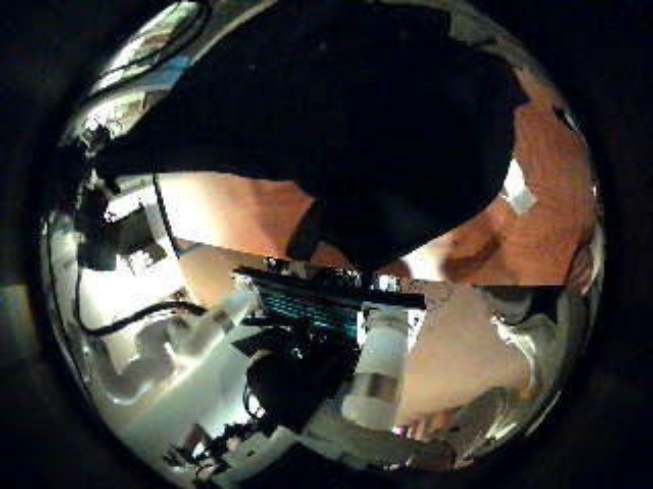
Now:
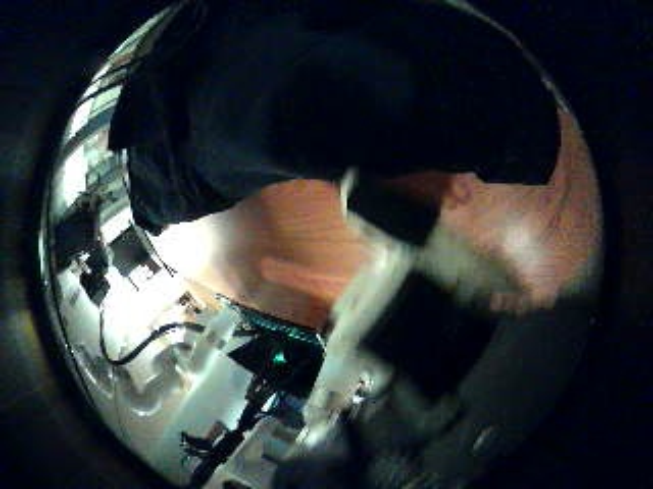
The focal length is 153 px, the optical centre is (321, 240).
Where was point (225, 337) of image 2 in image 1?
[234, 320]
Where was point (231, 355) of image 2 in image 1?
[235, 345]
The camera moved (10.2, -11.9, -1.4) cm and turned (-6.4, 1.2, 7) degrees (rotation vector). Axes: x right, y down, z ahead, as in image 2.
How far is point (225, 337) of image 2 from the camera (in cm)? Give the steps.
Match in image 1: (234, 320)
Lens distortion: too large to triangulate
Depth ≈ 43.8 cm
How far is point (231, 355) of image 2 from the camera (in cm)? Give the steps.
Match in image 1: (235, 345)
Lens distortion: too large to triangulate
Depth ≈ 44.7 cm
